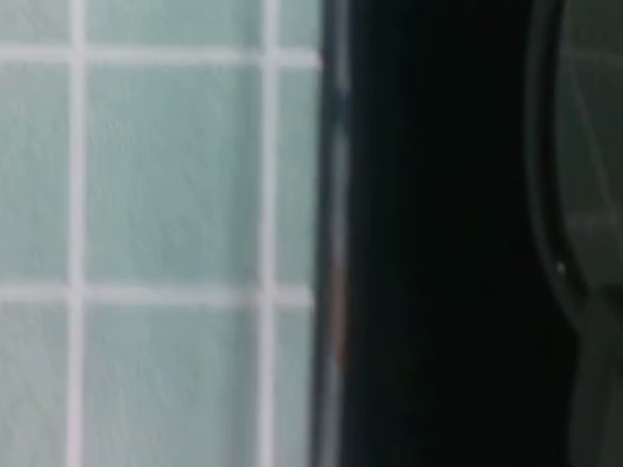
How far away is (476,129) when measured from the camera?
220mm

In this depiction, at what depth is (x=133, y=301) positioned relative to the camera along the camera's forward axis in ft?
0.79

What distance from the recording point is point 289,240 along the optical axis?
23.9 cm

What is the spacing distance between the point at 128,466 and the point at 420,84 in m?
0.10

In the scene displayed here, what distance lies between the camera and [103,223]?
0.790 ft

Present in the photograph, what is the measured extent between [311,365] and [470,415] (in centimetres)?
3.6

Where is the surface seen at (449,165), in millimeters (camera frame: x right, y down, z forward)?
(27, -13, 220)

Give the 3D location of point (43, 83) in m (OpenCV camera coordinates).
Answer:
(-0.057, -0.032, 0.241)

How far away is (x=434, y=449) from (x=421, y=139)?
5.9 cm

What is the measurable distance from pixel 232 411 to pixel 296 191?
48mm

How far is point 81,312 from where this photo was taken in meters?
0.24

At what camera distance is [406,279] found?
221 mm

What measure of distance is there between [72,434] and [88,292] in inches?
1.16

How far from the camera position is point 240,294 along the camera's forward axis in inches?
9.44

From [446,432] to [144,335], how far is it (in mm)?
66

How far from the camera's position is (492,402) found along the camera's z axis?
0.22 metres

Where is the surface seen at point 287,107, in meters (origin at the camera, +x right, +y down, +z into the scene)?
(-0.005, -0.027, 0.241)

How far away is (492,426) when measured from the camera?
219 mm
